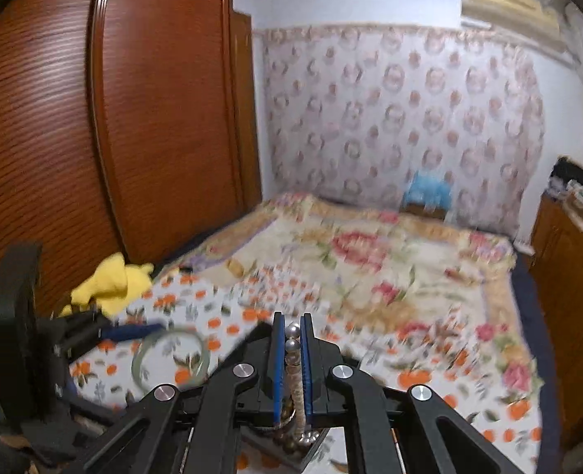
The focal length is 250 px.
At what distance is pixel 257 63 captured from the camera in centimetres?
187.6

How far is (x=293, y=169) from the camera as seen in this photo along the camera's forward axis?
2.262 meters

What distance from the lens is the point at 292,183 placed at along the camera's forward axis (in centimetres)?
233.0

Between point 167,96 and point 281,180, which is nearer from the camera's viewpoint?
point 167,96

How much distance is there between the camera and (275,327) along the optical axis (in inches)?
4.12

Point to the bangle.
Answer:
(169, 358)

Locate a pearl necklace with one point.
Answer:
[292,345]

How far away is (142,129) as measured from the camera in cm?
78.8

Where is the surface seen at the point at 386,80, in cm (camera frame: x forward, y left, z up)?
(154.5, -70.0, 118.9)

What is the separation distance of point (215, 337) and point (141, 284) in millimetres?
474

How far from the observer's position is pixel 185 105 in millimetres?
935

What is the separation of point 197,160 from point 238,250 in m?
0.473

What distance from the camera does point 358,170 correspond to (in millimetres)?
1986

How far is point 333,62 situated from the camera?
5.414 feet

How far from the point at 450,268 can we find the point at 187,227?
3.836 feet

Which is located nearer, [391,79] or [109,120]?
[109,120]

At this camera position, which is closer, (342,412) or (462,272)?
(342,412)

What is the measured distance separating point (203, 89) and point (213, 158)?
359 millimetres

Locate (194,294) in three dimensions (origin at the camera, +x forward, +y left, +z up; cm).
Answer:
(41.9, 17.2, -10.0)
